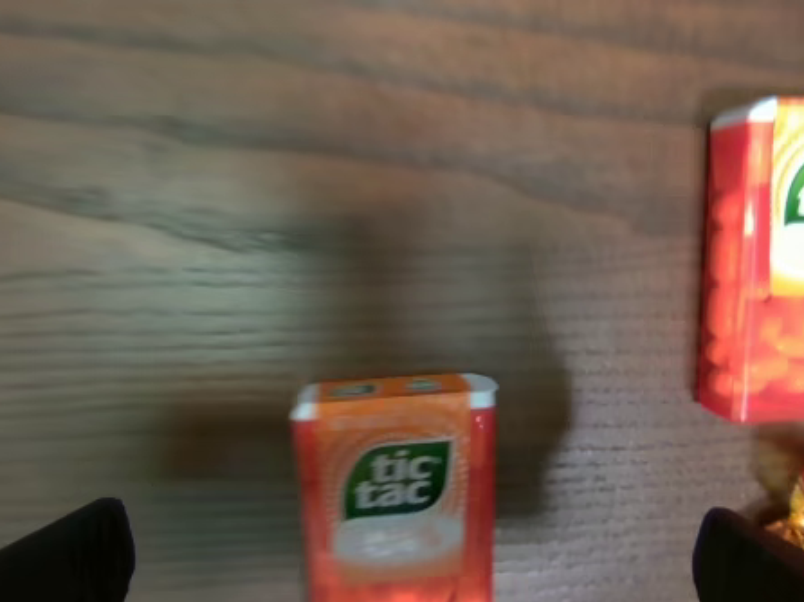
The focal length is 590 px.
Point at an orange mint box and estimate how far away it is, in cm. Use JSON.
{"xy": [390, 433], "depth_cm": 11.1}
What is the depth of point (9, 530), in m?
0.122
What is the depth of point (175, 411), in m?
0.122
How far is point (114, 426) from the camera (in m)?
0.121
